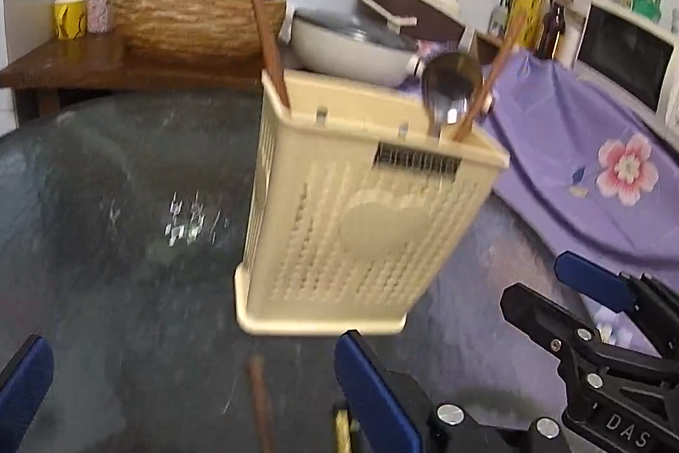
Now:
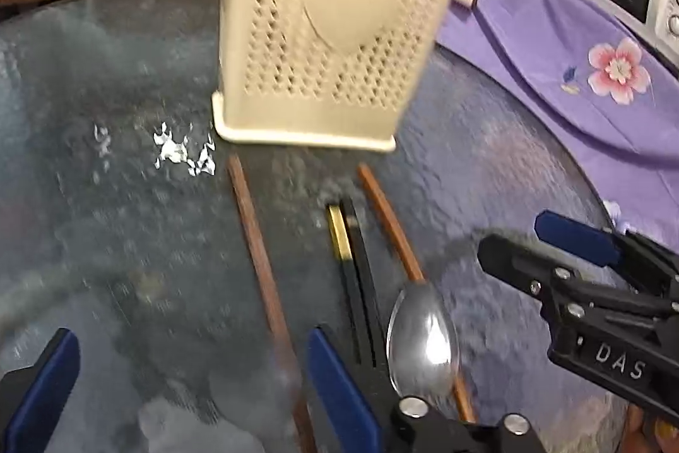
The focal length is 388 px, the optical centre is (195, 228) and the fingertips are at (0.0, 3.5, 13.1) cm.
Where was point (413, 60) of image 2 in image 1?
[436, 256]
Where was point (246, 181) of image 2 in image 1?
[263, 379]
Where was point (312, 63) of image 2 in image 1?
[339, 268]
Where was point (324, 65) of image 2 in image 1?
[350, 269]
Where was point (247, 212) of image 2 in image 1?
[260, 411]
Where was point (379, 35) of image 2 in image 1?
[407, 242]
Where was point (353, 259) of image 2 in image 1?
out of view
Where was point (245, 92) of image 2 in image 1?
[271, 290]
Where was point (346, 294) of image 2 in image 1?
out of view
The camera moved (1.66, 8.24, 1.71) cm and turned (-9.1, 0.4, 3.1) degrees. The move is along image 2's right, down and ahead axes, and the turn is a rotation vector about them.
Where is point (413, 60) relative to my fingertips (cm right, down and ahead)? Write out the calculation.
Match in image 1: (436, 256)
Lens distortion: too large to triangulate
Depth ≈ 19.9 cm
Right of the camera ≈ 13.7 cm
Down from the camera ≈ -10.5 cm
Offset = (right, down, depth) − fingertips = (13.7, -10.5, 19.9) − (0.0, 3.5, 13.1) = (13.7, -14.0, 6.8) cm
Would the fingertips close on that exact spot? no
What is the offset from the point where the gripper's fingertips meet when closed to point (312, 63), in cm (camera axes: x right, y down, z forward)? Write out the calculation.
Match in image 1: (339, 268)
Lens distortion: too large to triangulate
Depth ≈ 20.8 cm
Right of the camera ≈ 6.9 cm
Down from the camera ≈ -9.8 cm
Offset = (right, down, depth) − fingertips = (6.9, -9.8, 20.8) − (0.0, 3.5, 13.1) = (6.9, -13.3, 7.7) cm
Would the fingertips close on that exact spot? no
